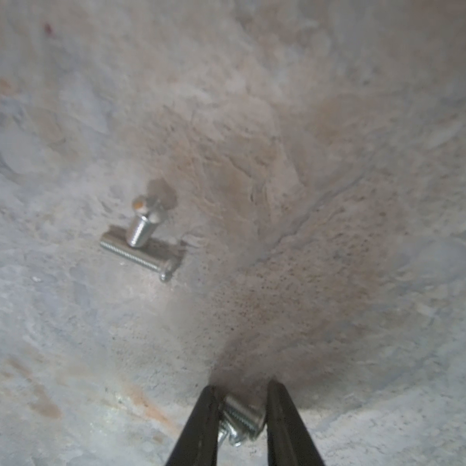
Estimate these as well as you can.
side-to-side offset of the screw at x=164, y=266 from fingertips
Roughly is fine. Left by 2 centimeters.
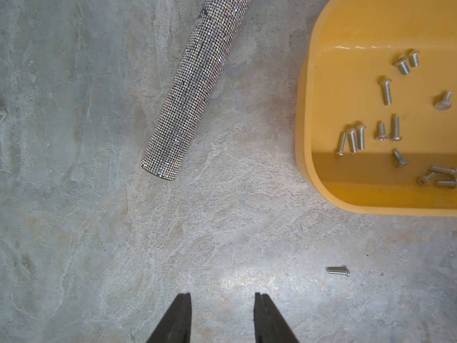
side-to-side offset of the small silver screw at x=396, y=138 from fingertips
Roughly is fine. Right by 17 centimeters.
